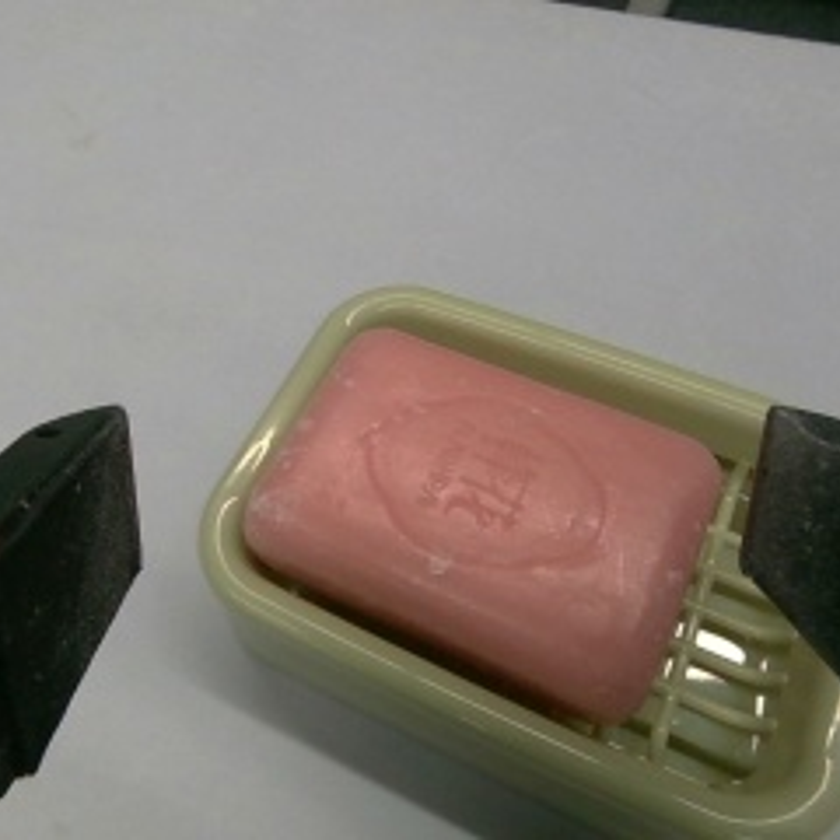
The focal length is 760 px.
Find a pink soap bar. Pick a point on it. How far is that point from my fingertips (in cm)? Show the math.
Where the fingertips would meet: at (437, 463), depth: about 11.2 cm
Pink soap bar: at (477, 505), depth: about 13.5 cm
Ahead = object depth - fingertip depth = 13.5 - 11.2 = 2.3 cm
Right of the fingertips: about 0.9 cm
Down from the fingertips: about 0.9 cm
Total distance = sqrt(ahead^2 + right^2 + down^2) = sqrt(2.3^2 + 0.9^2 + 0.9^2) = 2.6 cm
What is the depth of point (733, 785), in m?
0.127
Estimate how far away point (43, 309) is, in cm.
22.6
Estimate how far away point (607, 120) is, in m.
0.250
